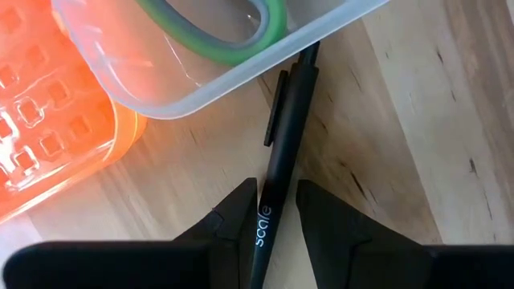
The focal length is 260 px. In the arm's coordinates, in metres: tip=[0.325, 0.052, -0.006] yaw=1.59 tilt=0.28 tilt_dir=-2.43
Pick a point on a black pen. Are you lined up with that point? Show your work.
Black pen: at (280, 152)
Where the gripper would land: (282, 192)
Offset right in the picture ≈ 0.000 m
Offset up in the picture ≈ 0.019 m
Picture right, in the arm's axes = (cos(yaw), sin(yaw)) = (cos(1.59), sin(1.59)) = (-0.019, 1.000)
Picture up, in the arm's axes = (-sin(yaw), cos(yaw)) = (-1.000, -0.019)
Move = offset right * picture right + offset up * picture up = 0.000 * (-0.019, 1.000) + 0.019 * (-1.000, -0.019) = (-0.019, 0.000) m
Goal = tip + move = (0.325, 0.052) + (-0.019, 0.000) = (0.306, 0.052) m
Length of the move = sqrt((-0.019)^2 + 0.000^2) = 0.019 m
Lined up (within 0.02 m)? 0.019 < 0.02, so yes
